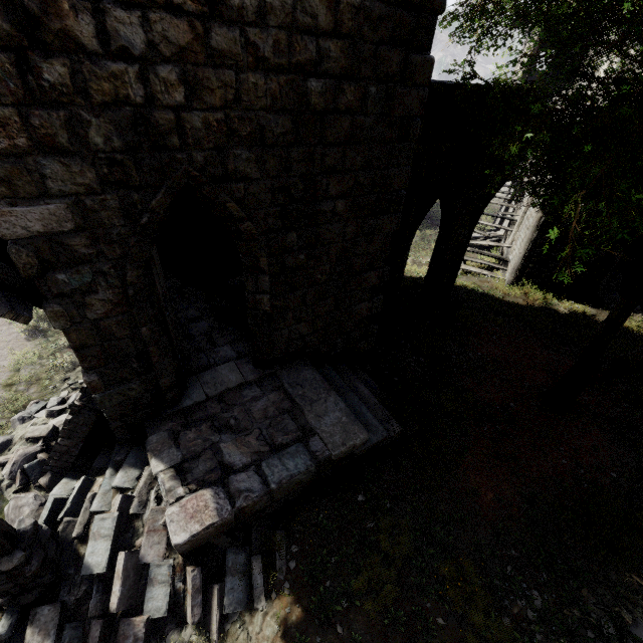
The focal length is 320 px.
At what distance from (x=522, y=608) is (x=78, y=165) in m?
8.22

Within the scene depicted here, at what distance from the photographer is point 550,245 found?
40.8 ft

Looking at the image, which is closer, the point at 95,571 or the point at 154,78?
the point at 154,78

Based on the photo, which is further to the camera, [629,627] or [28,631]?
[629,627]

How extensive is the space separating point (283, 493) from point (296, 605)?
1441 millimetres

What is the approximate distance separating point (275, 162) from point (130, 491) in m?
5.71

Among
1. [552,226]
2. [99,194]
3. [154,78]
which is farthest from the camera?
[552,226]

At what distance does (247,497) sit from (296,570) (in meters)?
1.37

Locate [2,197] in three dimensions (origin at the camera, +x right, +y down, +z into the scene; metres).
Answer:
(-3.27, -1.27, 3.30)

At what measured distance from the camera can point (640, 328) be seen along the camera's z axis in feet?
37.1

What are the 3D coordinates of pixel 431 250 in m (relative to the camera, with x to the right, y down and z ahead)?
(6.15, -3.96, 17.97)

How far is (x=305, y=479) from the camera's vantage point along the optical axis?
5.52m

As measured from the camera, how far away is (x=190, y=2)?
328cm

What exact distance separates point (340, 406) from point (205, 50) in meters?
5.72

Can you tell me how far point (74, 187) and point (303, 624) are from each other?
628 centimetres

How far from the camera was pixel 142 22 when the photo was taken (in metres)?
3.17

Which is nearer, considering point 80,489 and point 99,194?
point 99,194

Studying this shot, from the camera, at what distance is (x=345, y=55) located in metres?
4.36

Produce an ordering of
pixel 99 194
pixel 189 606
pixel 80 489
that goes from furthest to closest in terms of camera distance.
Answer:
pixel 80 489, pixel 189 606, pixel 99 194

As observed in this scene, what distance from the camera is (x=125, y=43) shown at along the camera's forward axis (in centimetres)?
318

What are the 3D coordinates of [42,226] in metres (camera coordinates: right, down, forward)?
(-3.10, -1.06, 3.58)

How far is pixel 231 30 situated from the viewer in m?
3.57

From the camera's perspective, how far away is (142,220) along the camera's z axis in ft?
13.3
